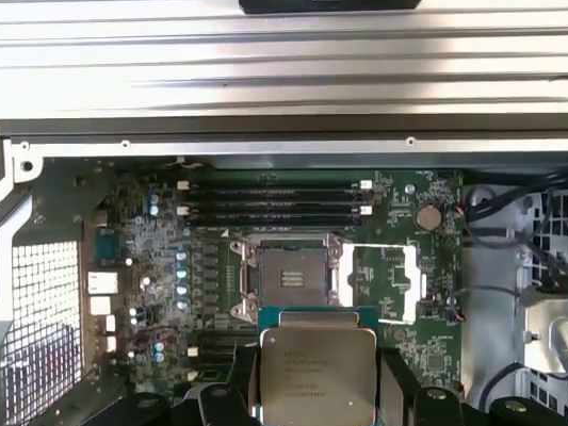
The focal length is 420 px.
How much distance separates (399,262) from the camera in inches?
13.87

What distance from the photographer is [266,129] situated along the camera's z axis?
0.204m

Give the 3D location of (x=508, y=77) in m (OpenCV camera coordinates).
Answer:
(0.200, -0.120, 0.376)

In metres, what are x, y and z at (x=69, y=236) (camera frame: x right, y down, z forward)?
(-0.157, 0.018, 0.307)

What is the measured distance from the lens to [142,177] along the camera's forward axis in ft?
1.165

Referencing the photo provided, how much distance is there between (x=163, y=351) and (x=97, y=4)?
31.6 centimetres

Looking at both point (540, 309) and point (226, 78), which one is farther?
point (226, 78)

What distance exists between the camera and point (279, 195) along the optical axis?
0.352m

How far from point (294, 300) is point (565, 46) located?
32.8 cm

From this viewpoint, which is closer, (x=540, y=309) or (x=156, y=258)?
(x=540, y=309)

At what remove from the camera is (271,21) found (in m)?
0.382

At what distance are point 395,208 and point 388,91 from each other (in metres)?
0.108

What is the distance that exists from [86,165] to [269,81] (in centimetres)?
18.0

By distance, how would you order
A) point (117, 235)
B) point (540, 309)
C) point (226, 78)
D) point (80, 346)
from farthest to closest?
point (226, 78), point (117, 235), point (80, 346), point (540, 309)

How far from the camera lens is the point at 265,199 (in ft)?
1.156

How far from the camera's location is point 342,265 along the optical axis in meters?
0.344

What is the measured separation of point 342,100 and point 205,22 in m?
0.142

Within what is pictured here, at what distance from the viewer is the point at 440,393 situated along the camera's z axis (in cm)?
10.7

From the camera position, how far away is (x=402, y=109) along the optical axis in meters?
0.379

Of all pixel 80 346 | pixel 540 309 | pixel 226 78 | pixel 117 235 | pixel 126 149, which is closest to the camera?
pixel 126 149

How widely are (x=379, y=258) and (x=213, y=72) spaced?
0.220 metres

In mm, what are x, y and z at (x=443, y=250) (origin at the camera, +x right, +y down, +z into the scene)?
(135, 32, 352)

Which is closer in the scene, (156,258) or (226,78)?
(156,258)
